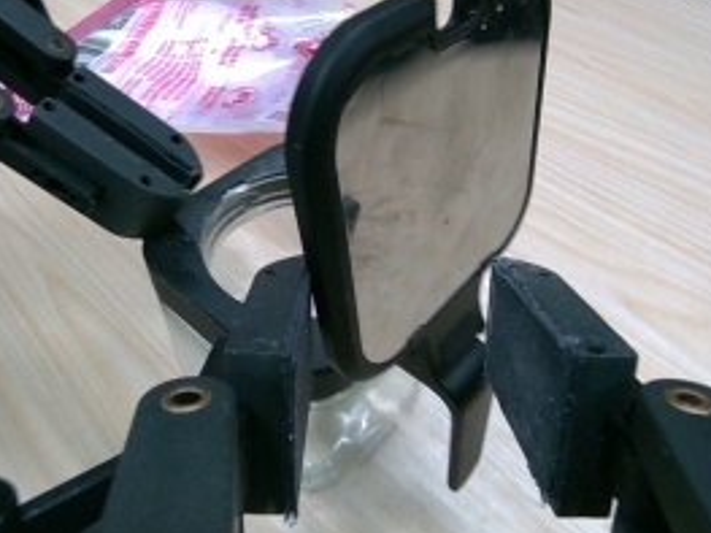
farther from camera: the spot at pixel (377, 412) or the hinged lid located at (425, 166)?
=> The spot at pixel (377, 412).
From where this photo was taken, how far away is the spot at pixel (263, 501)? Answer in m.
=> 0.072 m.
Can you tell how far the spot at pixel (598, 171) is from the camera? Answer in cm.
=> 32.5 cm.
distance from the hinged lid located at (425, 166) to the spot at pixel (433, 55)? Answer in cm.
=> 1.8 cm.
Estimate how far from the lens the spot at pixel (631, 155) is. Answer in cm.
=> 33.6 cm.
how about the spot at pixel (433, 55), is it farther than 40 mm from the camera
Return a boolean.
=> True
